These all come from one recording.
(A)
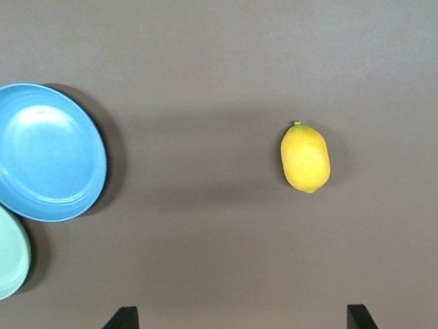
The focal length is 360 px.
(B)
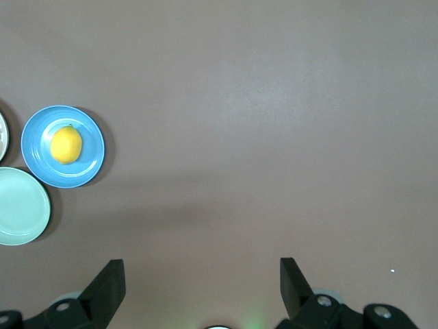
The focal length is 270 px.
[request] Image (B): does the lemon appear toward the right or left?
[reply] Left
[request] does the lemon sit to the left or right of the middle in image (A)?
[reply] Right
